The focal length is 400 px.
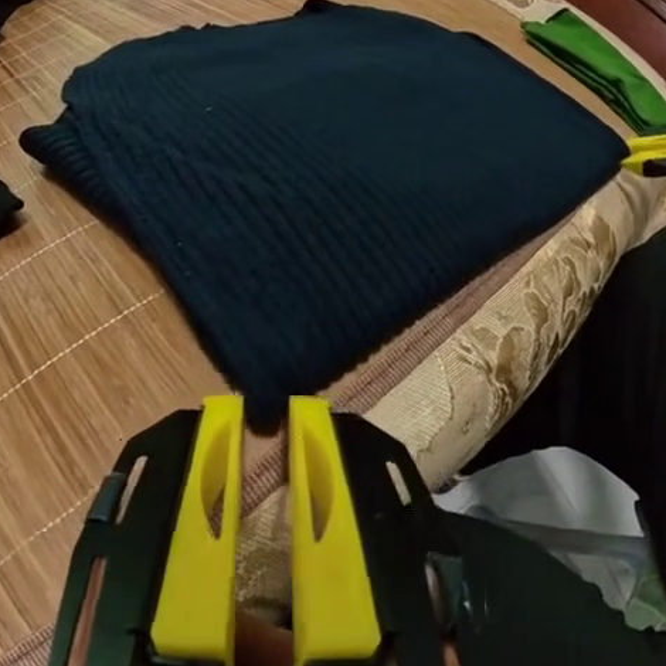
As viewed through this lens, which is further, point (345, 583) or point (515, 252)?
point (515, 252)

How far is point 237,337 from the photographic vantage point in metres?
0.173

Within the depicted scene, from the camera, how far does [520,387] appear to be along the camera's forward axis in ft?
0.814

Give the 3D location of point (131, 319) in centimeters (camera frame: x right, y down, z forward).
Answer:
(-9.2, -0.9, 17.0)

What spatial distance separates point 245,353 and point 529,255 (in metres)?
0.208

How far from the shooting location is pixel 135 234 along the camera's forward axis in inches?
7.19

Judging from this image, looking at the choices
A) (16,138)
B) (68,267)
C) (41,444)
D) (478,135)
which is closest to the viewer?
(41,444)

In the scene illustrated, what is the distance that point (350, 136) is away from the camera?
248mm

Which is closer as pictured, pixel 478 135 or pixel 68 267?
pixel 68 267

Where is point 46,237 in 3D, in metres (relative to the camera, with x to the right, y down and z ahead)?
(-0.151, -0.059, 0.180)

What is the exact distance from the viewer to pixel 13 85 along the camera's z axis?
24.4 centimetres

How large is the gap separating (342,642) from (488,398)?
18.3 centimetres

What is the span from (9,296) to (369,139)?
231 millimetres

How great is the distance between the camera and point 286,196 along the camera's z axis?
0.701ft

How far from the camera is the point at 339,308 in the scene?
192 millimetres

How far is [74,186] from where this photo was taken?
192 mm

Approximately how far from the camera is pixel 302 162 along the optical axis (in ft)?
0.742

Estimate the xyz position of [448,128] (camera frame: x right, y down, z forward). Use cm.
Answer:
(9.4, -16.1, 29.5)

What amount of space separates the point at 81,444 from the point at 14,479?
0.112ft

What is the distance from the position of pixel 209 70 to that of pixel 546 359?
12.56 inches

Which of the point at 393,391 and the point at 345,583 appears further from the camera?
the point at 393,391

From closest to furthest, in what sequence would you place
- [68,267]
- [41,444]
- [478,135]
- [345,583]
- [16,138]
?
[345,583]
[41,444]
[68,267]
[16,138]
[478,135]

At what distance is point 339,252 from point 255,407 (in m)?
0.091
